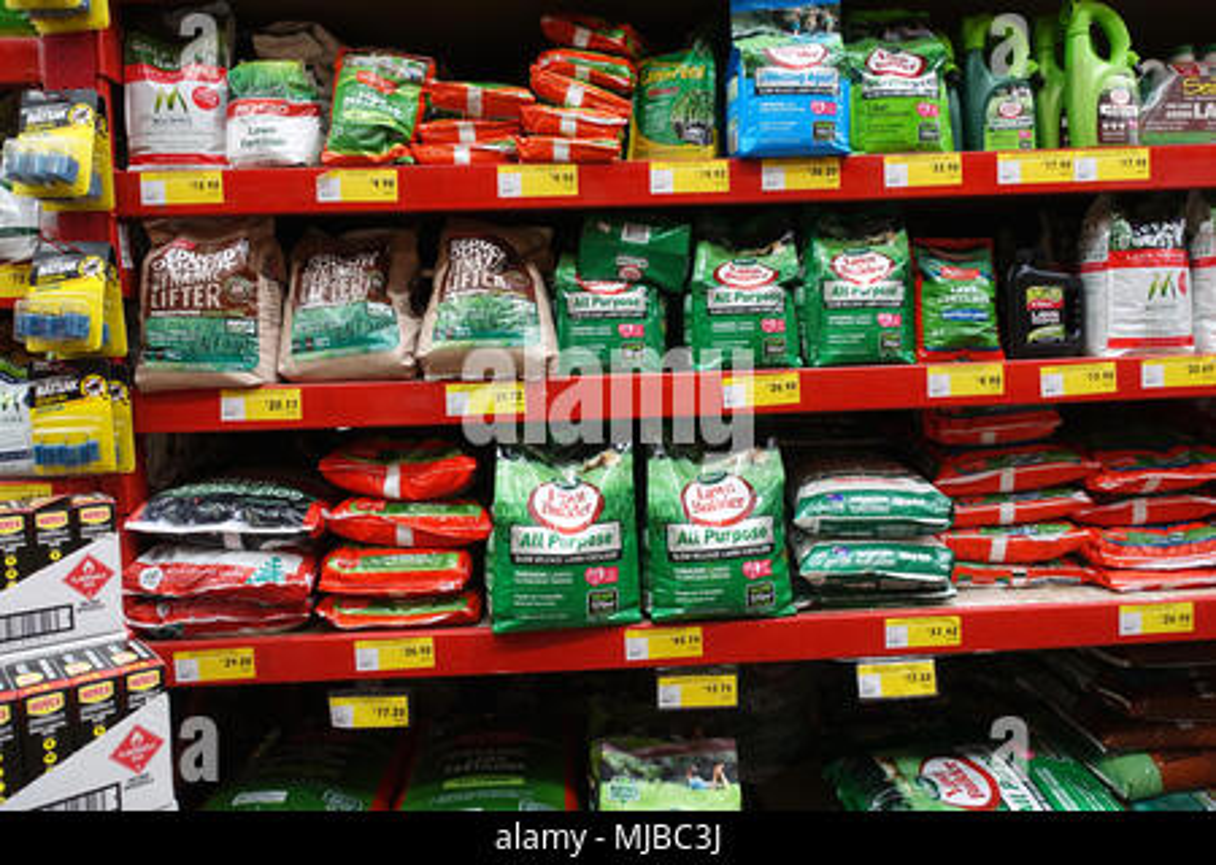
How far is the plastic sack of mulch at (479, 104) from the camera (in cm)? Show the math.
Endpoints: (424, 95), (533, 102)
True span ≈ 23.6 cm
Span in the image = √((533 - 424)² + (102 - 95)²) = 109 px
Focal length ≈ 850 px
Depth = focal length · true span / span in the image = 850 · 23.6 / 109 = 184.0 cm
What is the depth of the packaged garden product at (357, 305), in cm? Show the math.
Endpoints: (351, 229), (350, 380)
True span ≈ 32.2 cm
Span in the image = √((351 - 350)² + (380 - 229)²) = 151 px
Depth = focal length · true span / span in the image = 850 · 32.2 / 151 = 181.3 cm
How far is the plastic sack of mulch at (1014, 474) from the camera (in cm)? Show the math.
Endpoints: (931, 481), (1097, 464)
True span ≈ 39.5 cm
Span in the image = √((1097 - 931)² + (481 - 464)²) = 167 px
Depth = focal length · true span / span in the image = 850 · 39.5 / 167 = 201.0 cm
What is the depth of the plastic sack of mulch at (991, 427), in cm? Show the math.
Endpoints: (922, 430), (1061, 423)
True span ≈ 33.3 cm
Span in the image = √((1061 - 922)² + (430 - 423)²) = 139 px
Depth = focal length · true span / span in the image = 850 · 33.3 / 139 = 203.6 cm
